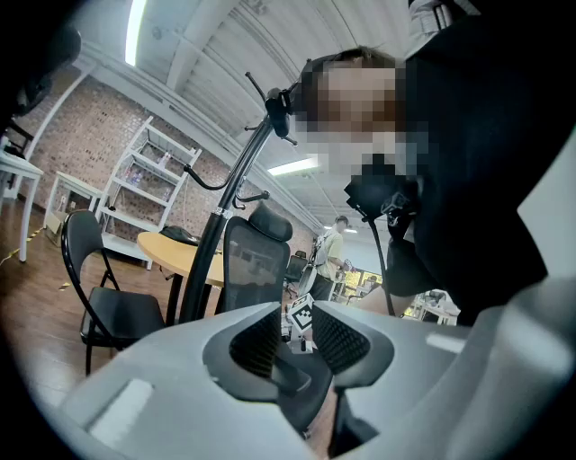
> From the camera, how far is the spot at (x=287, y=169)? Answer in inches. Just the number.
84.4
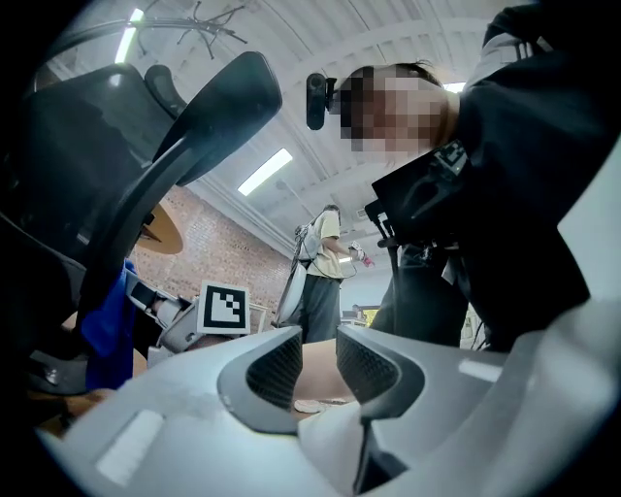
> From the camera, how far is the spot at (x=286, y=192)? Answer in inches. Just the number.
99.6
